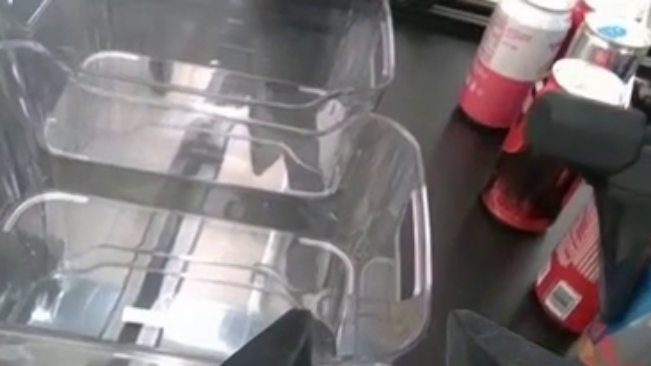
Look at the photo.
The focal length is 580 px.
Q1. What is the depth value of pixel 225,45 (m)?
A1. About 0.550 metres

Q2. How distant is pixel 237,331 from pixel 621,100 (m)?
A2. About 0.291 metres

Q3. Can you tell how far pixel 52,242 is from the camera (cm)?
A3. About 35.5 centimetres

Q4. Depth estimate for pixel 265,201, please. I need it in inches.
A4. About 16.4 inches

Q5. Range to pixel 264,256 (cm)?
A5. About 37.8 centimetres

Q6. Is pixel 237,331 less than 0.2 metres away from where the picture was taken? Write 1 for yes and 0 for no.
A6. 0

